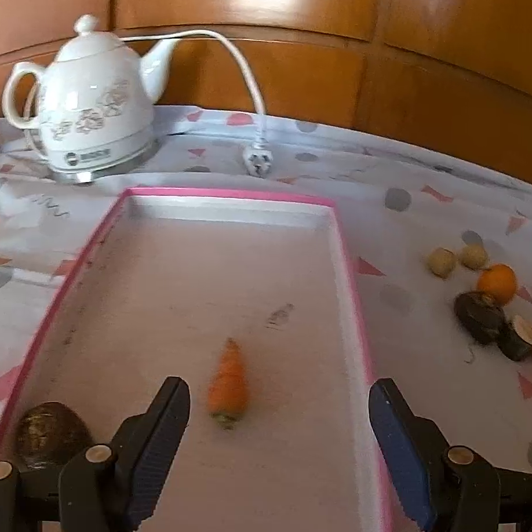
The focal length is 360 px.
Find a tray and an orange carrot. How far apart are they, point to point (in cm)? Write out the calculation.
Tray: at (342, 256), depth ≈ 24.7 cm
Orange carrot: at (228, 385), depth ≈ 17.9 cm
Difference across the image ≈ 10.2 cm
Depth difference = 24.7 − 17.9 = 6.8 cm
Total distance = √(difference across the image² + depth difference²) = √(10.2² + 6.8²) = 12.3 cm
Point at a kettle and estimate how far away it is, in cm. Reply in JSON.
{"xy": [93, 117], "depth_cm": 31.0}
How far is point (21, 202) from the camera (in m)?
0.309
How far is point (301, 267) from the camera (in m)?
0.273
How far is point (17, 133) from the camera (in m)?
0.453
